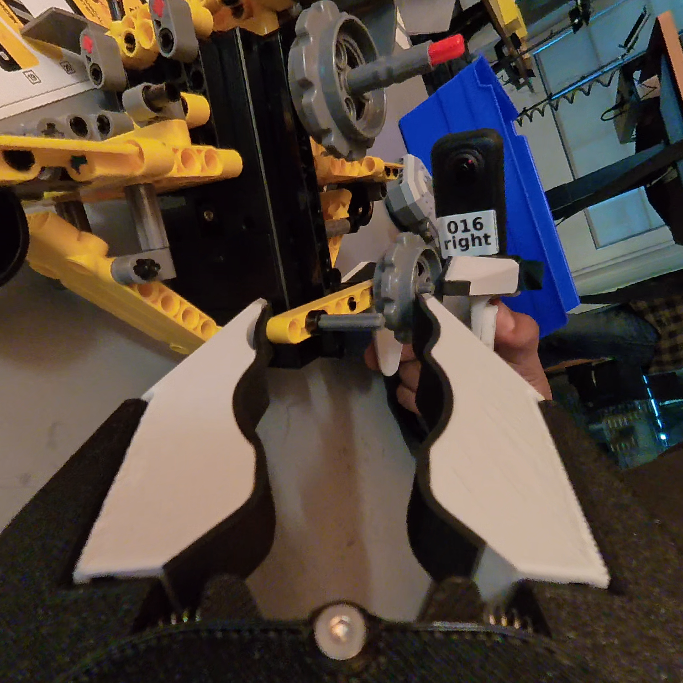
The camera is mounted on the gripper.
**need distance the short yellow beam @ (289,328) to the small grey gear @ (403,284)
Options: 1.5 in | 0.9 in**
1.5 in

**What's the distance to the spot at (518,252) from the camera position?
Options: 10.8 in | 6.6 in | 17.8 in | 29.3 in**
17.8 in

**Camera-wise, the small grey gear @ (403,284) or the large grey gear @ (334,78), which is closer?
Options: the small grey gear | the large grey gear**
the large grey gear

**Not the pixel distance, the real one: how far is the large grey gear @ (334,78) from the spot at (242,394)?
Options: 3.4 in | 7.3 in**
3.4 in

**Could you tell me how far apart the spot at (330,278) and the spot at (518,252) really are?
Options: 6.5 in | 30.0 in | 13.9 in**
13.9 in

